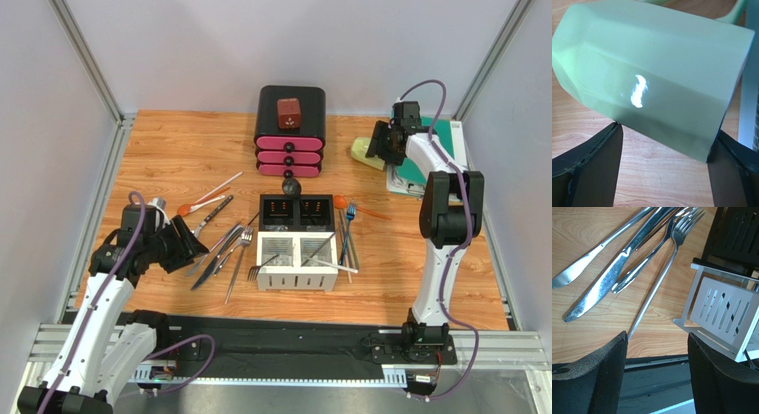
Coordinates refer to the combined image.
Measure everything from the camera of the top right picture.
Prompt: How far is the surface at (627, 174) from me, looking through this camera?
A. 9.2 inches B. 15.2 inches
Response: A

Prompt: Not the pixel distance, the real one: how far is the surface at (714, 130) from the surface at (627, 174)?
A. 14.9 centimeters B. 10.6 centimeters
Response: A

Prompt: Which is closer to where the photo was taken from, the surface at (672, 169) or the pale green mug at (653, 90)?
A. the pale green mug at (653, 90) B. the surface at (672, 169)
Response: A

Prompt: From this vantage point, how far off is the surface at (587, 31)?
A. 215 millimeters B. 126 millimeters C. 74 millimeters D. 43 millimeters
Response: B

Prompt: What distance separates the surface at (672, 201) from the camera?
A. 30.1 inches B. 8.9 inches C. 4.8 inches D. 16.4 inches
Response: B

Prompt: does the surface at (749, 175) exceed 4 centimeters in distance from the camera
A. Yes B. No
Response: A

